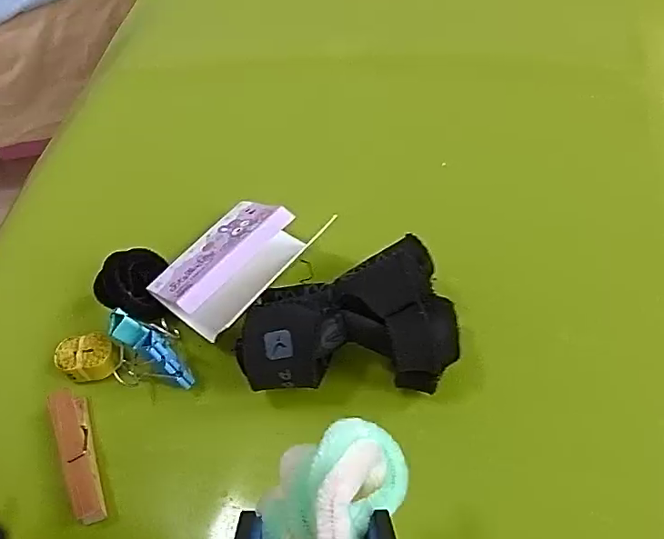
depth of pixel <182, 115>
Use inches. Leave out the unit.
13.5
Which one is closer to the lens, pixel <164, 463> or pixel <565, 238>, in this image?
pixel <164, 463>
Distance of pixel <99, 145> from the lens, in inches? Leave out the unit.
13.6
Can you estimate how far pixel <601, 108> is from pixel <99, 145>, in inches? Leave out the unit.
12.2
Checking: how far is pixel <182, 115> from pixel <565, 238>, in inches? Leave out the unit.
9.4
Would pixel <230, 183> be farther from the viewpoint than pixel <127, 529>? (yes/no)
yes
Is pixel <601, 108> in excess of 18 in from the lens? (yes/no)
no
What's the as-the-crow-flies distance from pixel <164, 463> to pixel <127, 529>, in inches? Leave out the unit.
1.2
